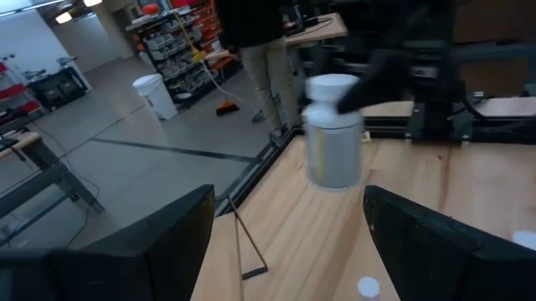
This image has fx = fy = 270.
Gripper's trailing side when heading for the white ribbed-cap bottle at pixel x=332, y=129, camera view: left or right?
left
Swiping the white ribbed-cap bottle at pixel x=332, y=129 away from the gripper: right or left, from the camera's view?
right
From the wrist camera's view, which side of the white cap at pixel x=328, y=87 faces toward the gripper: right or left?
left
